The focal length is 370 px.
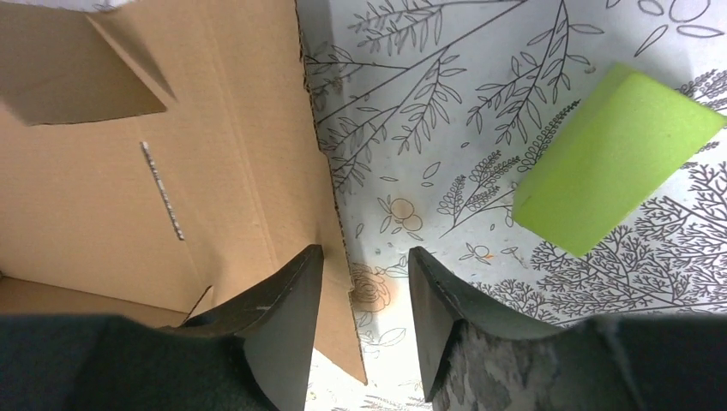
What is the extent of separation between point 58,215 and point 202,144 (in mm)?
158

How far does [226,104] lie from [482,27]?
0.110 metres

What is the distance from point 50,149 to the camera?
22.3cm

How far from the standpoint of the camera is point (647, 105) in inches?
3.54

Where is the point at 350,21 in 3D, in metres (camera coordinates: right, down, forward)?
(-0.006, -0.066, 0.130)

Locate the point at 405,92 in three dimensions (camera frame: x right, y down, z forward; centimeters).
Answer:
(1.4, -4.2, 13.4)

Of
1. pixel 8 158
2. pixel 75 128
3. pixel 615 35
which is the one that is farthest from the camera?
pixel 8 158

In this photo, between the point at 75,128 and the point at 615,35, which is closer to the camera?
the point at 615,35

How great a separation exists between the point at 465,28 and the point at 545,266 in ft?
0.307

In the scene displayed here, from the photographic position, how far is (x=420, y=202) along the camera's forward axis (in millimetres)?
152

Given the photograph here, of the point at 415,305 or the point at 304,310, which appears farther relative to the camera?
the point at 415,305

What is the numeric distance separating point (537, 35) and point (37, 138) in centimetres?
27.6

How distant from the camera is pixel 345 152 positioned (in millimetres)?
154

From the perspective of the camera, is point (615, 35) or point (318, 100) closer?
point (615, 35)

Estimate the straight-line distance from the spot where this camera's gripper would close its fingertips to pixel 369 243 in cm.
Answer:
2.2

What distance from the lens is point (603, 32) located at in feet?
0.348

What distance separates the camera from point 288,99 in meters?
0.149

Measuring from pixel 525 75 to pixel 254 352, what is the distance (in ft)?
0.366

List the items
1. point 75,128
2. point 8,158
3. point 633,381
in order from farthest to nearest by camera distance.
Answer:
point 8,158
point 75,128
point 633,381

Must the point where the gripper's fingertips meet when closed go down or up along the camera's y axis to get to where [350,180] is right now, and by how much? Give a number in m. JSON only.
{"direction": "up", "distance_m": 0.031}

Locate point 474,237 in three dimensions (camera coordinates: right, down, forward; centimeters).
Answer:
(4.4, 1.1, 15.1)

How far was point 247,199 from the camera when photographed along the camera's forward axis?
18.6 cm

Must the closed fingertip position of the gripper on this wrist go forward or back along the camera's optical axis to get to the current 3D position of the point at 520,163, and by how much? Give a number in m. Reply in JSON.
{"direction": "back", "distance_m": 0.018}

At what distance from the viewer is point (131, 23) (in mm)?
162

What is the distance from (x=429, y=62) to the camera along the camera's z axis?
127mm

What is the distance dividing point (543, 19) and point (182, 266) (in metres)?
0.228

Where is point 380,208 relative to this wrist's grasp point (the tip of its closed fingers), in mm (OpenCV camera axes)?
(7, -19, 11)
